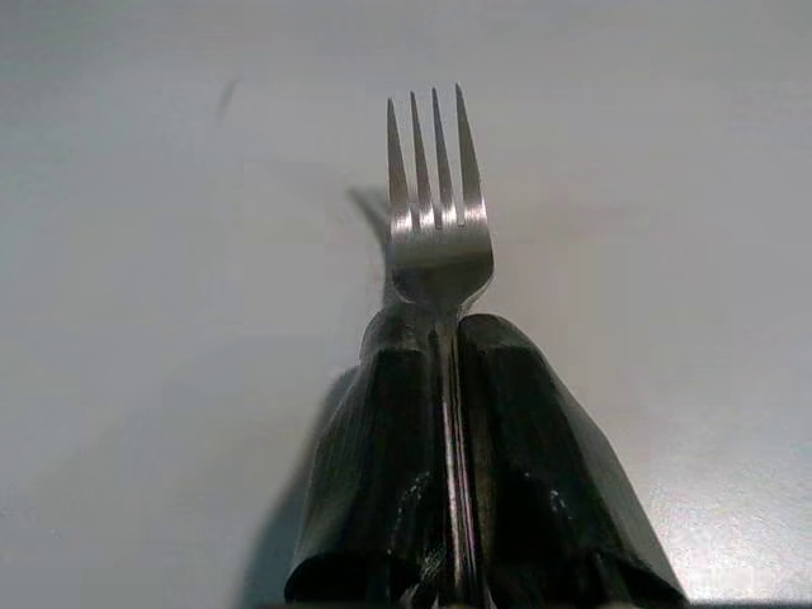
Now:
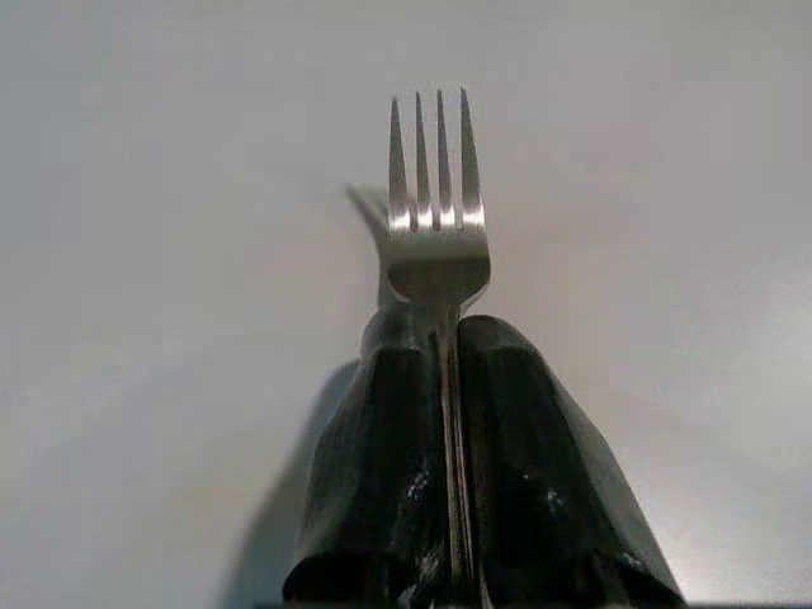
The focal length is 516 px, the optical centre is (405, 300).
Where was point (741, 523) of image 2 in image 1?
[790, 154]
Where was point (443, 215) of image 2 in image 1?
moved
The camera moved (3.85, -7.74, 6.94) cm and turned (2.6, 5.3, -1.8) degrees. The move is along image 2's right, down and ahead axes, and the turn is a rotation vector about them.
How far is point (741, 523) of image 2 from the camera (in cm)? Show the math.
Same point in image 1: (790, 154)
Lens distortion: small
Without the rotation = (790, 154) rotated by (-2.6, -5.3, 1.8) degrees = (720, 198)
Disparity in y = 198 - 523 = -325 px
Pixels from centre = 198 - 300 = -102 px
Depth = (focal length * move down - pixels from centre * move ahead) / disparity = (516 * (-7.74) - (-102) * 6.94) / (-325) = (-3993.84 - (-707.88)) / (-325) = -3285.96 / (-325) = 10.1 cm
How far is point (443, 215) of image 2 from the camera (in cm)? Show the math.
Same point in image 1: it moved, so can't triangulate
Estimated depth ≈ 12.5 cm
